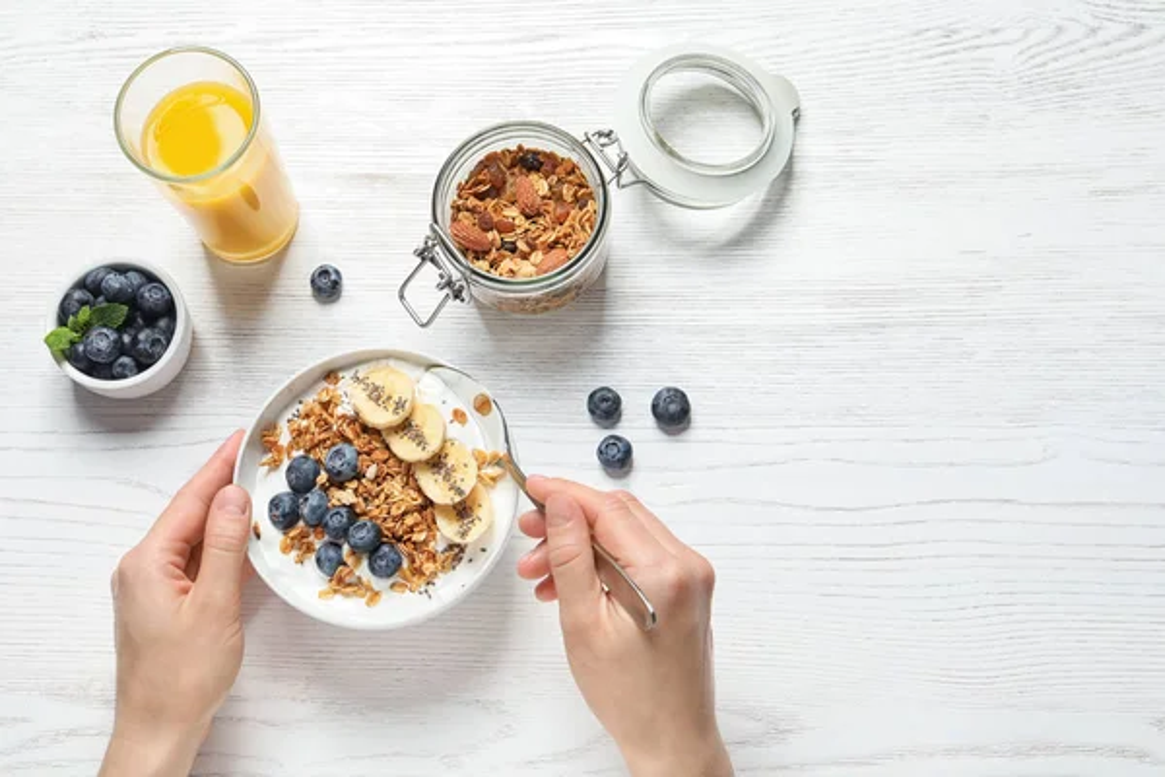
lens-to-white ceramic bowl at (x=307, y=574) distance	85 cm
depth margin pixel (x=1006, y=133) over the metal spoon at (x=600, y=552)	13 cm
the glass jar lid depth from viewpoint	87 cm
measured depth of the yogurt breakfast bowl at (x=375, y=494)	85 cm
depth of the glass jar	91 cm
